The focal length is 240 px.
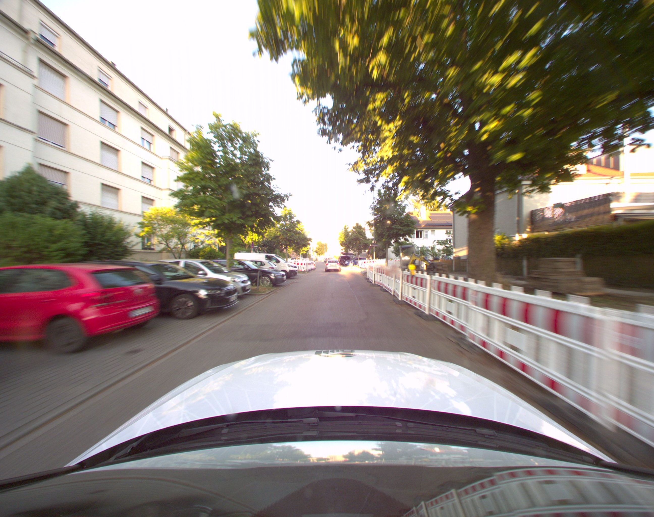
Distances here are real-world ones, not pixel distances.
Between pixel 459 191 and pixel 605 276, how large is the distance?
19.4 feet

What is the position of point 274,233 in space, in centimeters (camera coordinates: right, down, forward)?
(-635, -260, 2738)

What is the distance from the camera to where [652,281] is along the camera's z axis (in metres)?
7.44

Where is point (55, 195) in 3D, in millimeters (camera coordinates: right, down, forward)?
(-12138, -2651, 10750)

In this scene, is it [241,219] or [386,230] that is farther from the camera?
[386,230]

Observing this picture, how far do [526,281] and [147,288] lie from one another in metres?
9.56

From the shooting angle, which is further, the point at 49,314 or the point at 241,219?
the point at 241,219

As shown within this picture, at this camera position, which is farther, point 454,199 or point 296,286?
point 296,286

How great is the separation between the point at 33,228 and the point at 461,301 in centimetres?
1460

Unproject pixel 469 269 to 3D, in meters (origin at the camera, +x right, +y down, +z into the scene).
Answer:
(4.52, 0.40, 8.01)

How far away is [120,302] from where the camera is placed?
4472 mm

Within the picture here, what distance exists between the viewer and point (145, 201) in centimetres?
2215

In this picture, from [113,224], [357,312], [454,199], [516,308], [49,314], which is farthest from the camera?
[113,224]

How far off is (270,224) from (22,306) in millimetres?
10694

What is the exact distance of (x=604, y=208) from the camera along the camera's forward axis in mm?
11227

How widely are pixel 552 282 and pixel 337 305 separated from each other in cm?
569

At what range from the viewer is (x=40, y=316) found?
4012 mm

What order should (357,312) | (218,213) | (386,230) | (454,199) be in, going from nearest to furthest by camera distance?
(357,312), (454,199), (218,213), (386,230)

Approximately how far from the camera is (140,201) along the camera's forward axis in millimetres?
21327

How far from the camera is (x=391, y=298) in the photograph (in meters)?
9.41

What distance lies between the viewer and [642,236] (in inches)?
303

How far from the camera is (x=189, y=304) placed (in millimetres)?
6199

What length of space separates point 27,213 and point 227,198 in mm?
9275
